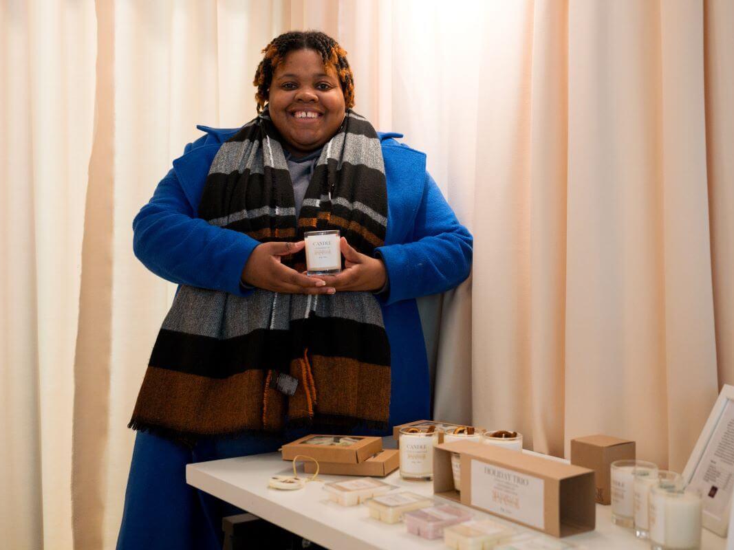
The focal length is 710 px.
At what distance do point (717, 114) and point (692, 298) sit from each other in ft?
1.01

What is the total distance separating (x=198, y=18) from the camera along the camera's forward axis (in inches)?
89.5

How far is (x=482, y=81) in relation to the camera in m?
1.64

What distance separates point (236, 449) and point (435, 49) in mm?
1113

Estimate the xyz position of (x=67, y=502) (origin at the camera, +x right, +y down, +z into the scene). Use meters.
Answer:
(-0.90, 0.68, 2.12)

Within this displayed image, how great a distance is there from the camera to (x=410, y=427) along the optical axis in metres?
1.35

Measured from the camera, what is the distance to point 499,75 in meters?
1.60

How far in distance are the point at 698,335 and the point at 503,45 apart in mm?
781

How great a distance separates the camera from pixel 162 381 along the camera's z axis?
151cm

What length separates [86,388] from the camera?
2.06 metres

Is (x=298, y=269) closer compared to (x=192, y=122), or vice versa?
(x=298, y=269)

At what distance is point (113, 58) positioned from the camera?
211cm

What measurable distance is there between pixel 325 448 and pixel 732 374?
698 mm

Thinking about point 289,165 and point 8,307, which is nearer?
point 289,165

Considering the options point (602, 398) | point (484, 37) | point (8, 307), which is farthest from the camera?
point (8, 307)

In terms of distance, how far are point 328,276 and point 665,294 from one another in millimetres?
623

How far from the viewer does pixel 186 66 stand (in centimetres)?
226

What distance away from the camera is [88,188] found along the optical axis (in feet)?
6.84

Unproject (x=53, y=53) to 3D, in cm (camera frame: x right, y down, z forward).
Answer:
(-93, -66, 212)

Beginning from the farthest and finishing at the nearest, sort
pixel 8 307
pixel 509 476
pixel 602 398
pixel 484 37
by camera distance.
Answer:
pixel 8 307
pixel 484 37
pixel 602 398
pixel 509 476

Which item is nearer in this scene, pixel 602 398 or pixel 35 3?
pixel 602 398

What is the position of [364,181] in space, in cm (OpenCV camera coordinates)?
(0, -21, 163)

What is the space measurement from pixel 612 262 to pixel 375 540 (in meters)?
0.71
